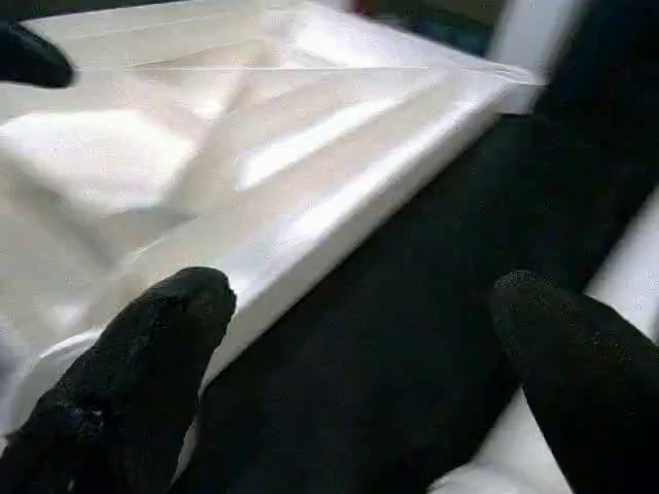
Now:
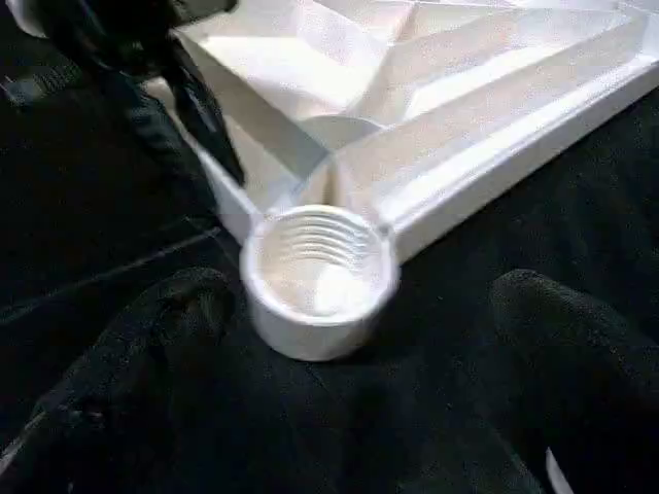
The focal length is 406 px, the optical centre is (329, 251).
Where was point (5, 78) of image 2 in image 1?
out of view
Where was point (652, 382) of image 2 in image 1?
on the gripper
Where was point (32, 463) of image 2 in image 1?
on the gripper
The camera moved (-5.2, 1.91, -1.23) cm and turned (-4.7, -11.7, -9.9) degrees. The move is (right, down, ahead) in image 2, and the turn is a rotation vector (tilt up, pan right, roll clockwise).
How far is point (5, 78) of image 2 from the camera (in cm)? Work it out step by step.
Same point in image 1: out of view, so can't triangulate
Depth ≈ 27.6 cm
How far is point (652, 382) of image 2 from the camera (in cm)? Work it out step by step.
Same point in image 1: it moves with the camera, so can't triangulate
Depth ≈ 5.7 cm
